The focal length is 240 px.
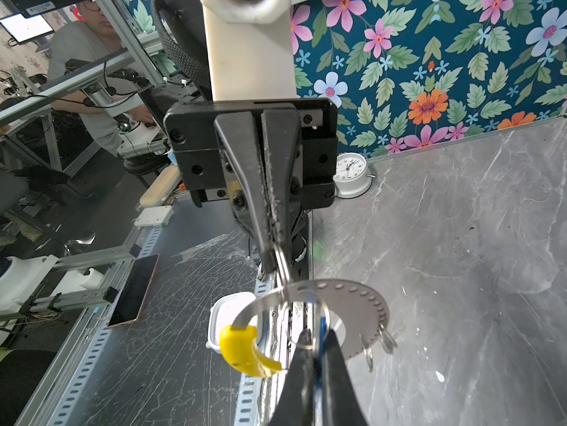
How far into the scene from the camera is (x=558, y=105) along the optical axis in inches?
21.55

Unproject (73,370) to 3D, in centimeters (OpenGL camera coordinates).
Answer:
(-42.7, -30.2, -57.2)

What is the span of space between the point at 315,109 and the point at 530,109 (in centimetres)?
80.7

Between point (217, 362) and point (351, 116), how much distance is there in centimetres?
62.2

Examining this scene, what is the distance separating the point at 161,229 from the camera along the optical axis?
762mm

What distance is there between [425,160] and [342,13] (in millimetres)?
378

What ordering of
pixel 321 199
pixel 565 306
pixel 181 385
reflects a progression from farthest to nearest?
pixel 181 385, pixel 565 306, pixel 321 199

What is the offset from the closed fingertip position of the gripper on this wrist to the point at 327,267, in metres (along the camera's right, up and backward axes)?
(0.085, -0.059, -0.405)

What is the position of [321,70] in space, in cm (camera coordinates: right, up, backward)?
(9.6, 32.9, -57.1)

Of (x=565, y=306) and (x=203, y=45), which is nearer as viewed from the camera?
(x=203, y=45)

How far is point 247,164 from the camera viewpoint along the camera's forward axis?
0.364 feet

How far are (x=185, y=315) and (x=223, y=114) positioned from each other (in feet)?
1.69

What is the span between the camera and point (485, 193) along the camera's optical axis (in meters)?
0.46

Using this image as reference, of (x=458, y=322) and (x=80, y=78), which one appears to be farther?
(x=80, y=78)

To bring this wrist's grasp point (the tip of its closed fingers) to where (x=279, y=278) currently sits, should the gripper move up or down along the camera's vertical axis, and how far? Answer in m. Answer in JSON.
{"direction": "up", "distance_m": 0.023}

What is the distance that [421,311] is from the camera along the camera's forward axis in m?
0.38

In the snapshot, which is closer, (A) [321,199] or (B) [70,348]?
(A) [321,199]

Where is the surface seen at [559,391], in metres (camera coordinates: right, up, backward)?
(0.355, -0.217, -0.267)

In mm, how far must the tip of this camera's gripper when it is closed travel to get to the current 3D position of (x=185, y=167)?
116

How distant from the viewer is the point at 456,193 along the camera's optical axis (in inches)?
19.30

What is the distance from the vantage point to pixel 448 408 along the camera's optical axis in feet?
0.99

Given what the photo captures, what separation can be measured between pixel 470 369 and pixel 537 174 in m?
0.42

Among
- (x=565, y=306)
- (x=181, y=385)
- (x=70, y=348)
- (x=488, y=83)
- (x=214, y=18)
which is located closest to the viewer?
(x=214, y=18)

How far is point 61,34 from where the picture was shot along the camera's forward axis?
117.3 centimetres

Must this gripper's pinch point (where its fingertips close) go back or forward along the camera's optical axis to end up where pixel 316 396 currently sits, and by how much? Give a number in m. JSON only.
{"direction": "back", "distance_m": 0.023}

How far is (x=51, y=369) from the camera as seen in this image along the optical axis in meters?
0.59

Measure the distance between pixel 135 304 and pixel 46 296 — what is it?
0.32 metres
